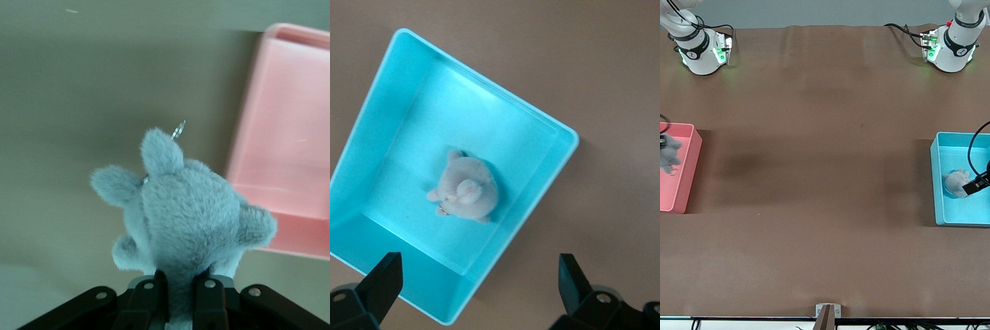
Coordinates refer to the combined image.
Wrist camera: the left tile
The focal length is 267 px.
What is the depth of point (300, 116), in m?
0.425
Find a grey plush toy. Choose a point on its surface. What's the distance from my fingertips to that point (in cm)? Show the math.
Where the fingertips would meet: pixel (185, 262), depth: about 16.4 cm
Grey plush toy: pixel (185, 220), depth: about 11.6 cm
Ahead = object depth - fingertip depth = 11.6 - 16.4 = -4.8 cm
Right of the fingertips: about 0.3 cm
Down from the fingertips: about -3.6 cm
Distance = sqrt(ahead^2 + right^2 + down^2) = sqrt((-4.8)^2 + 0.3^2 + (-3.6)^2) = 6.0 cm
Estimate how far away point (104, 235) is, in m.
0.556
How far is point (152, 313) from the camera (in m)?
0.094
